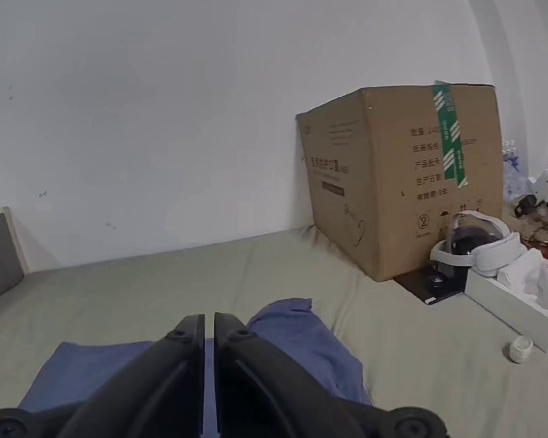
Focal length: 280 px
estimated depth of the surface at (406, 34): 1210 millimetres
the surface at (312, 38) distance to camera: 1128 millimetres
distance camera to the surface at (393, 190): 688 millimetres
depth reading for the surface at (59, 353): 500 millimetres
